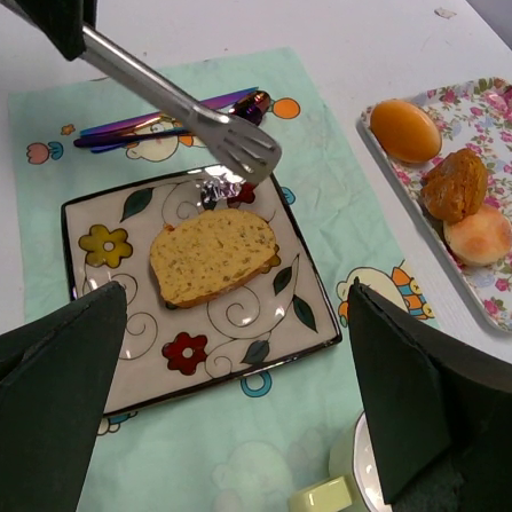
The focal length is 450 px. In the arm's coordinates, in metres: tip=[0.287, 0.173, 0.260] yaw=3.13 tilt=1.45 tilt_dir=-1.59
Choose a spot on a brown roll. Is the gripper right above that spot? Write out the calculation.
Brown roll: pixel (456, 183)
Going straight down, the gripper lands at: (224, 428)
Error right in the picture ≈ 0.212 m
Error up in the picture ≈ 0.213 m
Picture right, in the arm's axes = (cos(yaw), sin(yaw)) = (cos(3.13), sin(3.13)) = (-1.000, 0.012)
Picture up, in the arm's axes = (-sin(yaw), cos(yaw)) = (-0.012, -1.000)
Move = error right × picture right + error up × picture up = 0.212 × (-1.000, 0.012) + 0.213 × (-0.012, -1.000) = (-0.215, -0.210) m
Goal = tip + move = (0.287, 0.173) + (-0.215, -0.210) = (0.072, -0.037) m
Distance to move = √((-0.215)² + (-0.210)²) = 0.301 m
Lined up (within 0.02 m)? 0.301 ≥ 0.02, so no
